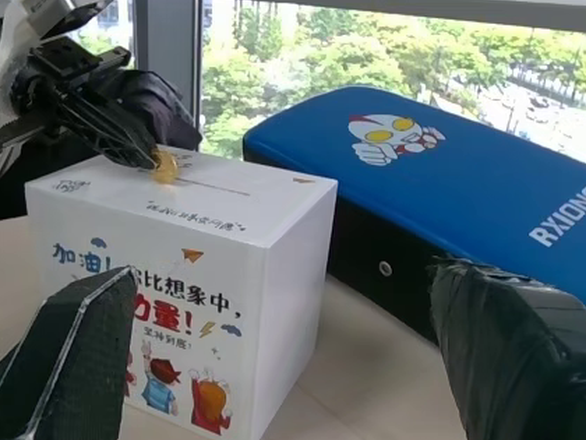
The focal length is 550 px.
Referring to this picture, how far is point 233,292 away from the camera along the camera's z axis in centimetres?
27.6

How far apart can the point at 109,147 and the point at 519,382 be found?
29.1 cm

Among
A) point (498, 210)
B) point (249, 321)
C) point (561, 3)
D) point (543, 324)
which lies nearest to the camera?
point (543, 324)

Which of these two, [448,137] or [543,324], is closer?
[543,324]

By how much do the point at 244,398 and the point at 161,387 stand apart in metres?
0.057

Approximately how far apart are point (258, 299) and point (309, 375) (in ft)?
0.427

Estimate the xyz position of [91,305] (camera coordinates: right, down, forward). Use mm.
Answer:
(-29, 12, 75)

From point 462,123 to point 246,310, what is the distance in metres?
0.324

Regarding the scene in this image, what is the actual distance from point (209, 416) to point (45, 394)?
27.0 centimetres

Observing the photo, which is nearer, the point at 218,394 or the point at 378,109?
the point at 218,394

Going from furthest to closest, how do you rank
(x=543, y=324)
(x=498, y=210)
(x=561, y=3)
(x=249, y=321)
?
(x=561, y=3) > (x=498, y=210) > (x=249, y=321) > (x=543, y=324)

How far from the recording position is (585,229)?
401 millimetres

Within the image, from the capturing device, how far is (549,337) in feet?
0.242

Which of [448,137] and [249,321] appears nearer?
[249,321]

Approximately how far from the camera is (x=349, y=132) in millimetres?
506

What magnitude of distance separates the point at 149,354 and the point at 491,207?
0.265 metres

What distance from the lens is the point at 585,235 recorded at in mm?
397

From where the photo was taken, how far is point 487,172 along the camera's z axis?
452 millimetres

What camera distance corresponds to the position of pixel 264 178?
0.345 metres

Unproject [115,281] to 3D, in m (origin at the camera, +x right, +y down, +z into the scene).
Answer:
(-0.028, 0.010, 0.084)

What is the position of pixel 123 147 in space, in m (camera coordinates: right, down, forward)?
(-0.100, -0.043, 0.317)

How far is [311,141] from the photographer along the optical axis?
495mm

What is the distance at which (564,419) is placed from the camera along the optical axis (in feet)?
0.220
